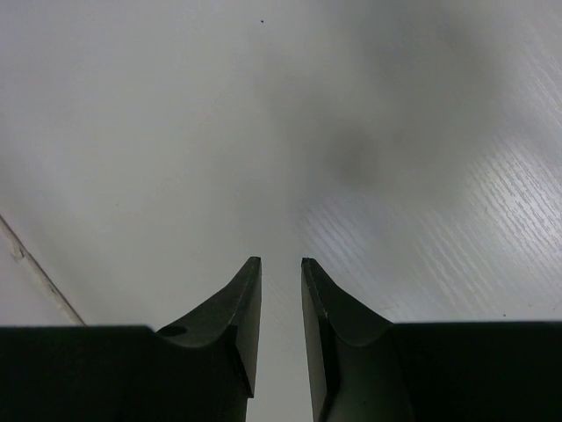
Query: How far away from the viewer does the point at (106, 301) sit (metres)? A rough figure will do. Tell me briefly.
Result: In camera coordinates, the point at (106, 301) has a depth of 0.31m.
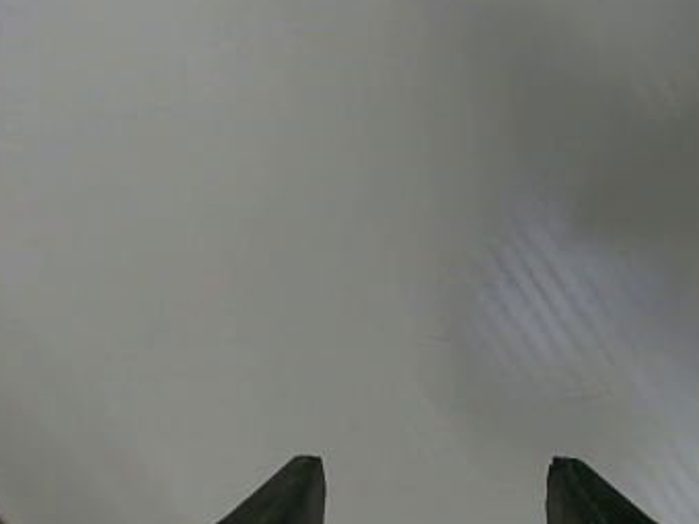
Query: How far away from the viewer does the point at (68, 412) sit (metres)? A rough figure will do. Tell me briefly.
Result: In camera coordinates, the point at (68, 412) has a depth of 0.31m.
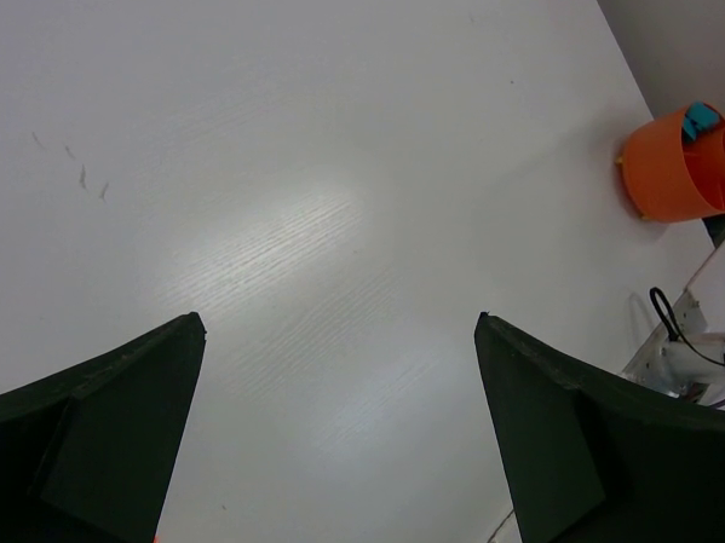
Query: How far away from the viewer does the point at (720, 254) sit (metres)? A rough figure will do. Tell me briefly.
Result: In camera coordinates, the point at (720, 254) has a depth of 0.76m.
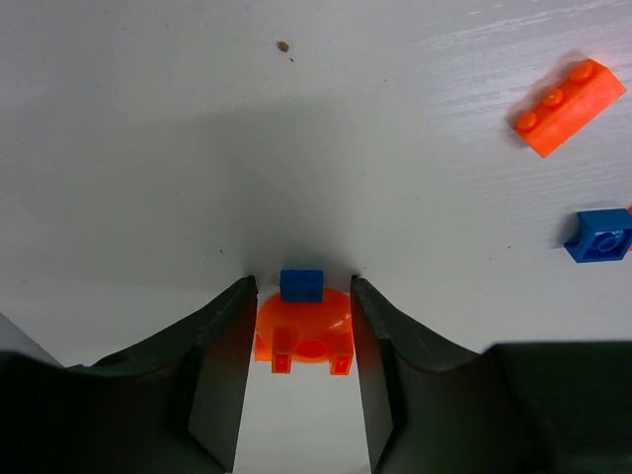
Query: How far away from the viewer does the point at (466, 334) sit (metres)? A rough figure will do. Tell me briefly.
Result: In camera coordinates, the point at (466, 334) has a depth of 0.17m.
